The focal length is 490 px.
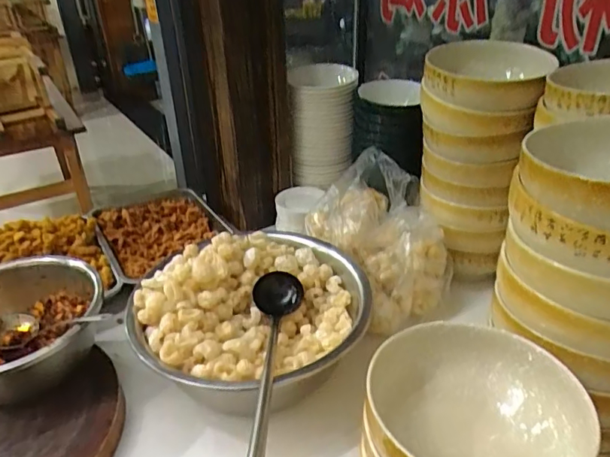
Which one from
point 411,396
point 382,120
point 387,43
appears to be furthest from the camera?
point 387,43

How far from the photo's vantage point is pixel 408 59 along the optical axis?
3.705 ft

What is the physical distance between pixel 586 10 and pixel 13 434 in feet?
3.412

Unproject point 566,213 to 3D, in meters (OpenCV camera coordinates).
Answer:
(0.237, -0.014, 0.446)

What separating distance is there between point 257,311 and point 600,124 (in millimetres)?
526

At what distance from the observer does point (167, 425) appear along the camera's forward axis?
708 millimetres

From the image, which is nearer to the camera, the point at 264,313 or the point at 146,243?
the point at 264,313

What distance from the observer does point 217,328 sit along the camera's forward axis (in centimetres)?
72.0

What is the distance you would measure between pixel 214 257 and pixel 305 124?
41.0 centimetres

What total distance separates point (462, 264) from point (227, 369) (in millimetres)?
483

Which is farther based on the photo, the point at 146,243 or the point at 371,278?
the point at 146,243

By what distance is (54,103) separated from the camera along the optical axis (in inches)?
80.45

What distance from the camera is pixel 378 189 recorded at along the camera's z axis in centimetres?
103.9

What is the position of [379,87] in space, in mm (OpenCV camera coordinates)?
(160, -303, 1058)

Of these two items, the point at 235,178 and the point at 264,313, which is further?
the point at 235,178

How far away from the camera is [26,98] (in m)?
1.978

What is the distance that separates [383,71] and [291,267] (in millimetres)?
557

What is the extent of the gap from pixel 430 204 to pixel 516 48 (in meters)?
0.301

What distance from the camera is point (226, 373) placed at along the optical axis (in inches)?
24.97

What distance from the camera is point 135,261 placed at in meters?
1.016

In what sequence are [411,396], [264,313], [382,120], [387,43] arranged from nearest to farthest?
[411,396]
[264,313]
[382,120]
[387,43]

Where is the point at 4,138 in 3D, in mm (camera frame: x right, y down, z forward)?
(-1068, -320, 1756)

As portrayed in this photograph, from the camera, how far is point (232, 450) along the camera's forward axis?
2.166ft
